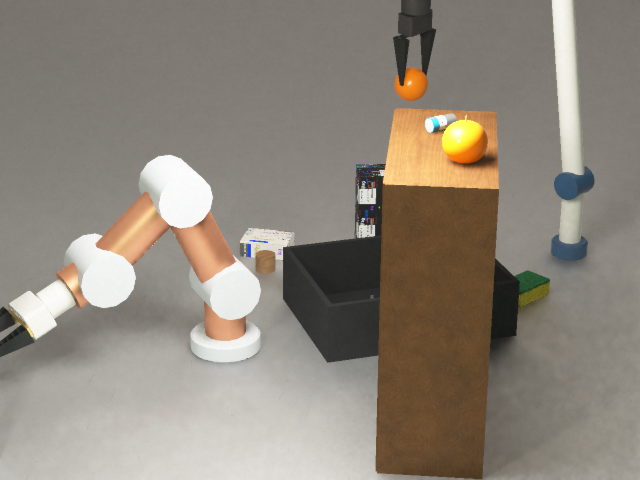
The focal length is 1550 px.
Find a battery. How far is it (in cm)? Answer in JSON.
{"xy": [439, 122], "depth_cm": 264.8}
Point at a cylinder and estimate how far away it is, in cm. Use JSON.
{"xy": [265, 261], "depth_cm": 337.4}
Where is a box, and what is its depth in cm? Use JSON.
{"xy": [265, 242], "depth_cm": 344.7}
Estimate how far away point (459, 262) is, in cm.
246.9
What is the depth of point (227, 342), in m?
3.00
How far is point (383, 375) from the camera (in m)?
2.56
